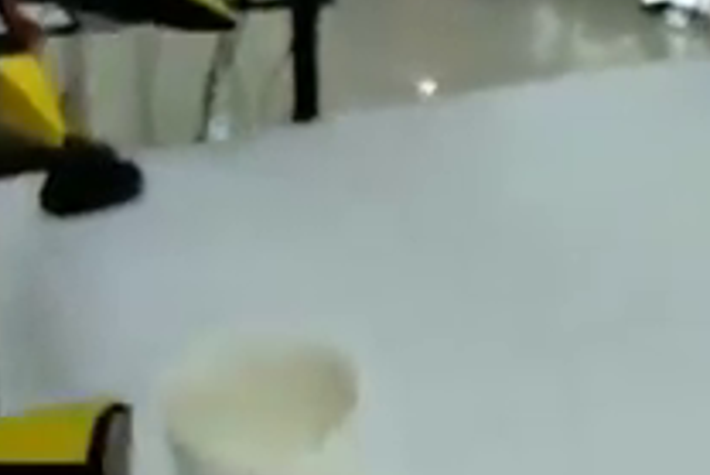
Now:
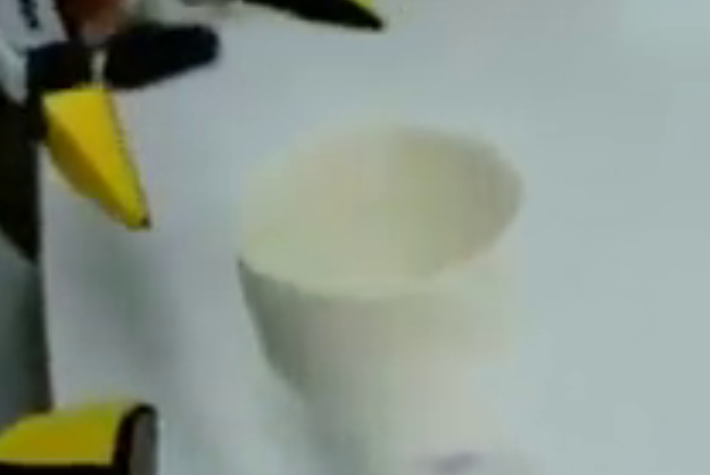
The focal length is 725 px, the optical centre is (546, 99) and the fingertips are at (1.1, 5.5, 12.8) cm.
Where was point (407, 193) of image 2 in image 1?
[292, 377]
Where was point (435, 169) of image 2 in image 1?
[313, 375]
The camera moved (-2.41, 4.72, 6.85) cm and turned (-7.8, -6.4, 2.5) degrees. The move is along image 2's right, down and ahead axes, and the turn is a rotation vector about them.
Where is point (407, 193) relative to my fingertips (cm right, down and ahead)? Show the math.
Same point in image 1: (292, 377)
Lens distortion: too large to triangulate
Depth by eye ≈ 18.4 cm
Right of the camera = (x − centre x) × depth ÷ focal length = (407 − 546) × 18.4 ÷ 725 = -3.5 cm
Down from the camera = (y − centre y) × depth ÷ focal length = (193 − 99) × 18.4 ÷ 725 = 2.4 cm
Offset = (right, down, depth) − fingertips = (-3.5, 2.4, 18.4) − (1.1, 5.5, 12.8) = (-4.6, -3.1, 5.6) cm
Between the fingers? no
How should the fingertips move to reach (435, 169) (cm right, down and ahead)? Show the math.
Same point in image 1: (313, 375)
Lens distortion: too large to triangulate
Depth by eye ≈ 18.3 cm
Right of the camera = (x − centre x) × depth ÷ focal length = (435 − 546) × 18.3 ÷ 725 = -2.8 cm
Down from the camera = (y − centre y) × depth ÷ focal length = (169 − 99) × 18.3 ÷ 725 = 1.8 cm
Offset = (right, down, depth) − fingertips = (-2.8, 1.8, 18.3) − (1.1, 5.5, 12.8) = (-3.9, -3.7, 5.5) cm
Between the fingers? no
